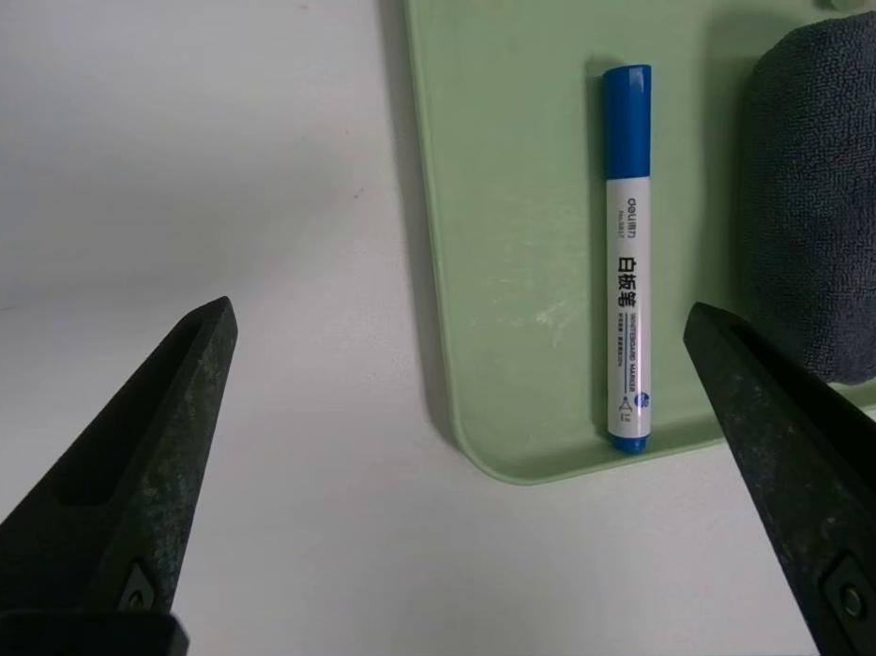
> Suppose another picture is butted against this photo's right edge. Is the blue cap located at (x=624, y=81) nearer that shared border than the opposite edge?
yes
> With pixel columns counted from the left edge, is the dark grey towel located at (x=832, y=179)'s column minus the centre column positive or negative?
positive
